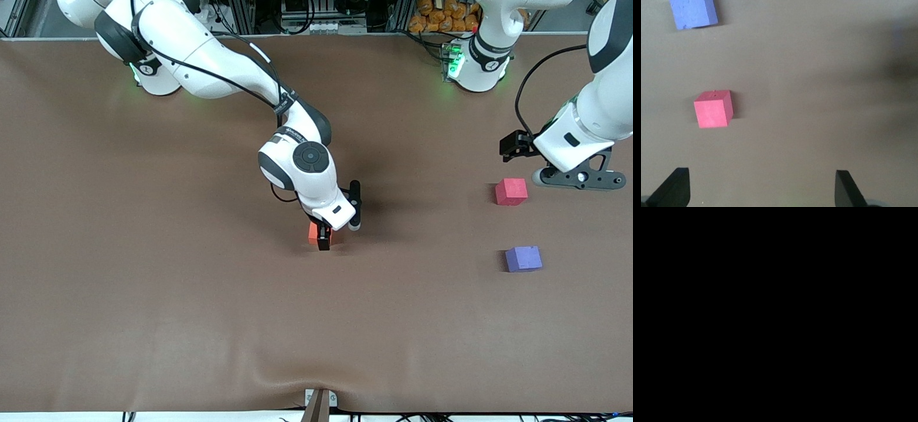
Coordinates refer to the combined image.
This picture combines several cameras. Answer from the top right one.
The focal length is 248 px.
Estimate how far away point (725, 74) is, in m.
0.533
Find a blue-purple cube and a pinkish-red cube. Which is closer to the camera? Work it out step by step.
Blue-purple cube: pixel (692, 9), depth ≈ 43.5 cm
Pinkish-red cube: pixel (713, 109), depth ≈ 49.6 cm
Compare the depths: 43.5 < 49.6
Answer: blue-purple cube
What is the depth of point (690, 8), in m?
0.435
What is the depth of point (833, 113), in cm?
55.3
